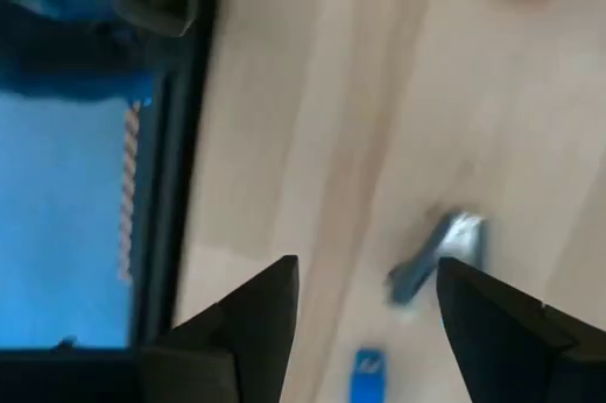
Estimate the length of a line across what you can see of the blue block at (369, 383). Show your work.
Actual size ~ 1.8 cm
Edge pixels: (350, 383), (386, 383)
Size in the image = 386 - 350 = 36 px
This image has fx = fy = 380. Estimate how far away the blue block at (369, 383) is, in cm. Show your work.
Depth = focal length * actual size / size in the image = 380 * 1.8 / 36 = 19.0 cm
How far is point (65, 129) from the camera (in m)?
0.214
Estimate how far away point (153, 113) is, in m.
0.194
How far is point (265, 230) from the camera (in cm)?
20.2
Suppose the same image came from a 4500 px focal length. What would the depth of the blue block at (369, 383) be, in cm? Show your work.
Depth = focal length * actual size / size in the image = 4500 * 1.8 / 36 = 225.0 cm
